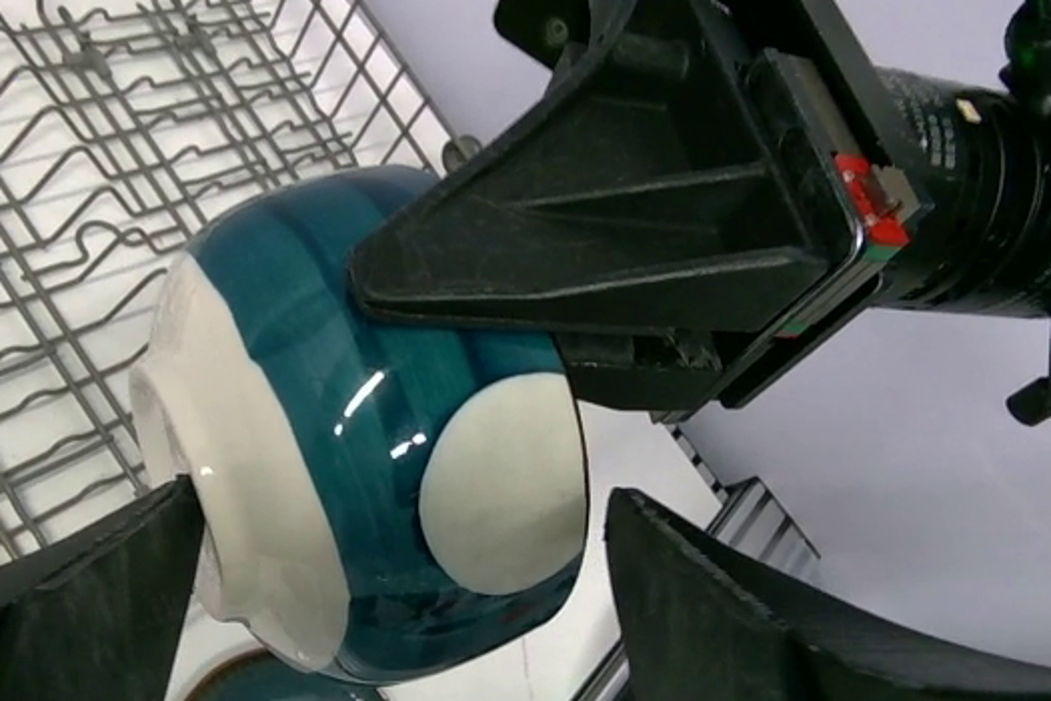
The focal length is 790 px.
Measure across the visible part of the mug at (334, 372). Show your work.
Actual size ≈ 9.7 cm
Edge pixels: (262, 196), (456, 664)
Apparent size = √((456 - 262)² + (664 - 196)²) = 507 px
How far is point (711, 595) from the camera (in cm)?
9.3
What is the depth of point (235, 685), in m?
0.414
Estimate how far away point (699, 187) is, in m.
0.144
